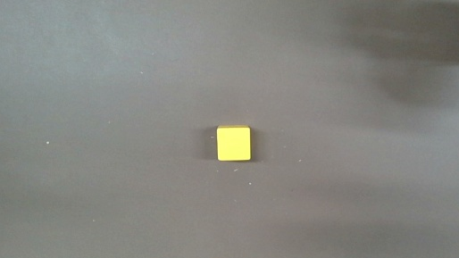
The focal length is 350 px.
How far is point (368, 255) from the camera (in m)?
0.62
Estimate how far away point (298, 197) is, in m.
0.59
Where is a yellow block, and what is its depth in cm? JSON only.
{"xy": [234, 138], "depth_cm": 53.0}
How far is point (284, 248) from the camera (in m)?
0.61
